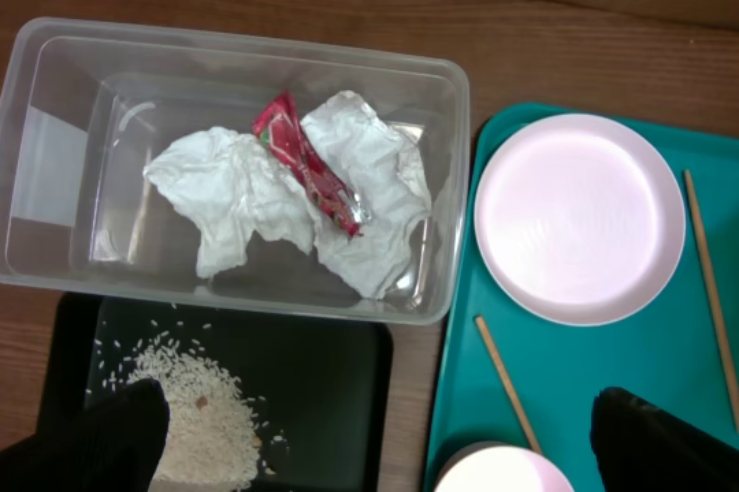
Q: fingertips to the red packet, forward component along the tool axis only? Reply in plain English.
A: Approx. 28.6 cm.
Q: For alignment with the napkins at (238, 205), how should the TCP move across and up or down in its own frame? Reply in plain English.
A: Move 12.2 cm to the left and 6.2 cm down.
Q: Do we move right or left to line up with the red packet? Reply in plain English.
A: Going by the photo, left.
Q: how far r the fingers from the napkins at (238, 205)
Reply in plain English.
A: 31.5 cm.
